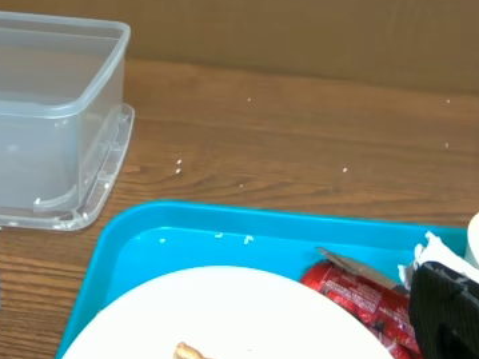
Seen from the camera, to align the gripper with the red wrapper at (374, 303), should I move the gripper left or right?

right

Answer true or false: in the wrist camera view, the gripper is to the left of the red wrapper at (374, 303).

true

